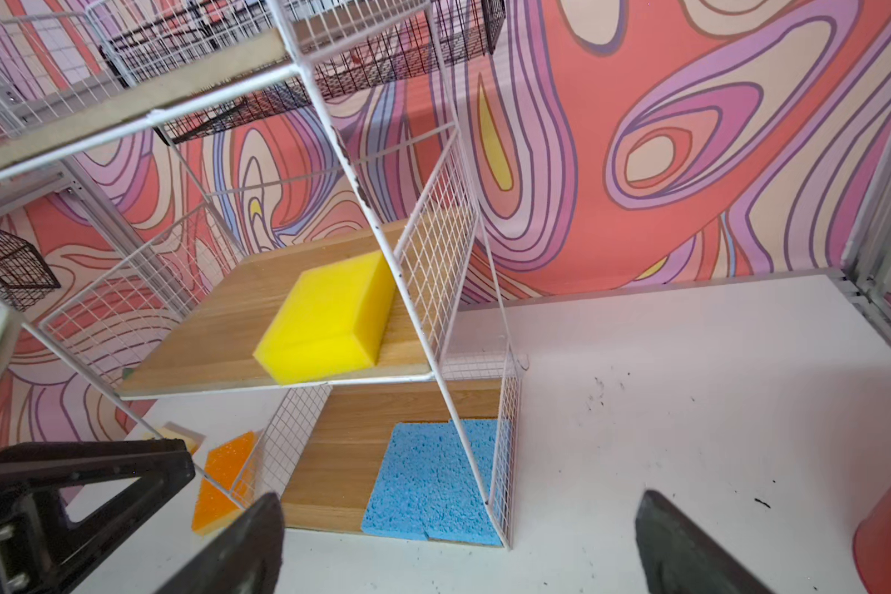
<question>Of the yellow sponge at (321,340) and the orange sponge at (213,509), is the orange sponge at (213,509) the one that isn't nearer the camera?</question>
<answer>Yes.</answer>
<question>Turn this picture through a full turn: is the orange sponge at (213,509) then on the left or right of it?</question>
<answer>Left.</answer>
